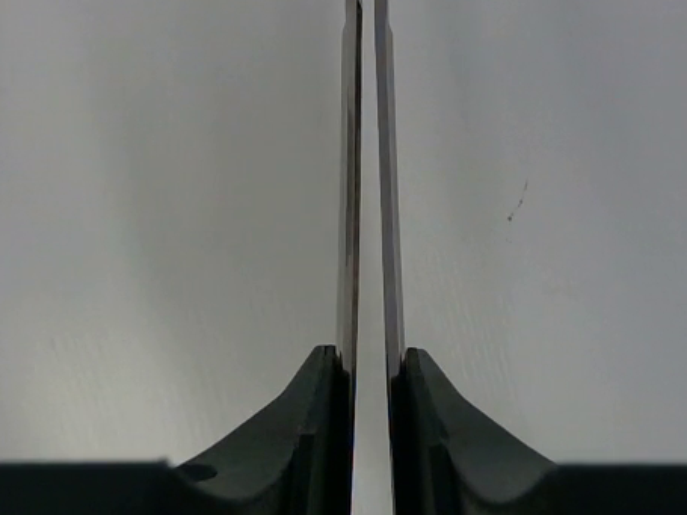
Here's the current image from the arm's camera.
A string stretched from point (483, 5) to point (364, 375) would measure 0.209m.
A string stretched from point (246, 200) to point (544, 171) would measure 0.162m.
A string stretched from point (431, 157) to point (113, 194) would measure 0.164m.
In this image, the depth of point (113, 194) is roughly 0.305m.
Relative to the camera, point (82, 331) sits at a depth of 0.307m.
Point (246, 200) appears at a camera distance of 0.310m.
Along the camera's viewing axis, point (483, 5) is 0.314m out.
